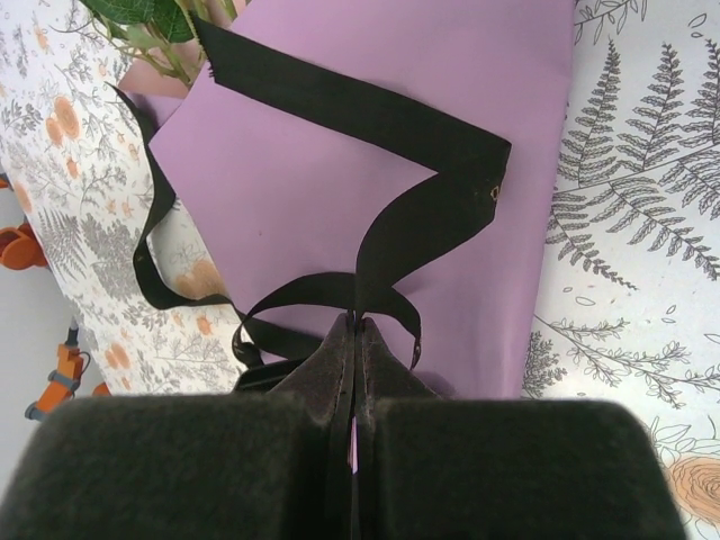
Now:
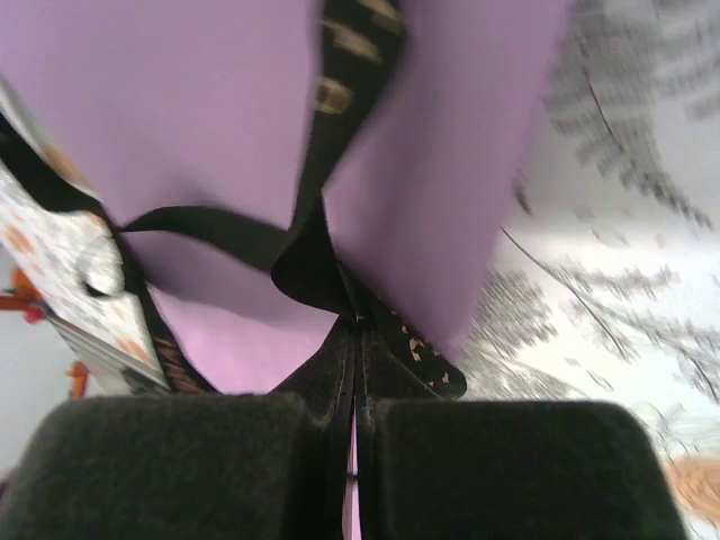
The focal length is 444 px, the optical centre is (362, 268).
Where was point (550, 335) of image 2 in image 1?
[563, 376]
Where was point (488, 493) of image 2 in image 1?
on the gripper
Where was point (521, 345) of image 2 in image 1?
[544, 386]
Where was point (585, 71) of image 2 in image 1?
[553, 214]
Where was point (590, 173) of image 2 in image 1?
[566, 265]
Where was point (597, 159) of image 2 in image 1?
[569, 258]
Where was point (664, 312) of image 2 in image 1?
[629, 348]
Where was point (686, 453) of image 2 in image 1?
[673, 458]
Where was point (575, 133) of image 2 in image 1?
[554, 245]
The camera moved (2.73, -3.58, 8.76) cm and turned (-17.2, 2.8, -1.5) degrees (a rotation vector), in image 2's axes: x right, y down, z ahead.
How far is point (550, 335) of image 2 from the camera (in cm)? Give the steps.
In image 1: (563, 376)
Lens distortion: small
With the camera's turn undone = (563, 376) rotated by (17.2, -2.8, 1.5) degrees = (531, 245)
Shift in y = 245 - 335 = -90 px
Pixels from centre = 245 - 268 = -23 px
Depth = (focal length * move down - pixels from centre * move ahead) / shift = (444 * (-3.58) - (-23) * 8.76) / (-90) = (-1589.52 - (-201.48)) / (-90) = -1388.04 / (-90) = 15.4 cm
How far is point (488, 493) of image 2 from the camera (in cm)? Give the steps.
In image 1: it moves with the camera, so can't triangulate
Depth by eye ≈ 3.0 cm
